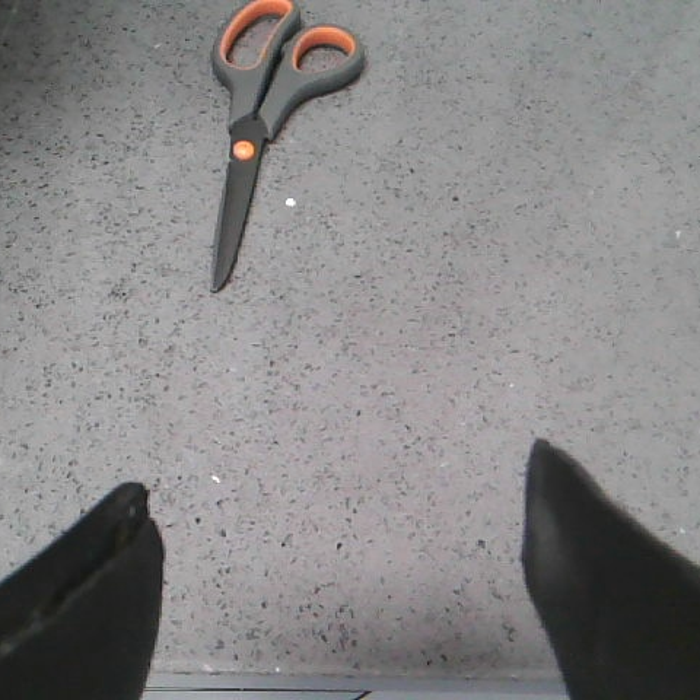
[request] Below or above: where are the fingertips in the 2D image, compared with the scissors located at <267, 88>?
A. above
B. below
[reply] B
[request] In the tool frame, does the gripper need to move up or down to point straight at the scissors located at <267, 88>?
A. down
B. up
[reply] B
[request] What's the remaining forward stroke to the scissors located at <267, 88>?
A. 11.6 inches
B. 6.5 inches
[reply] A
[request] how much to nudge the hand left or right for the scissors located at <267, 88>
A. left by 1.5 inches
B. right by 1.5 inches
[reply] A
